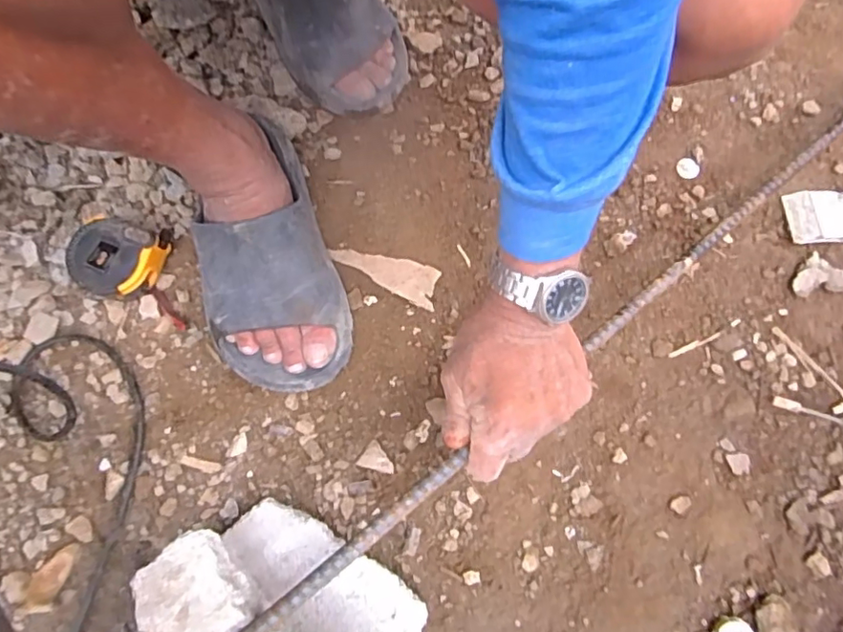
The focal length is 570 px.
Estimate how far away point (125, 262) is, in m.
0.487
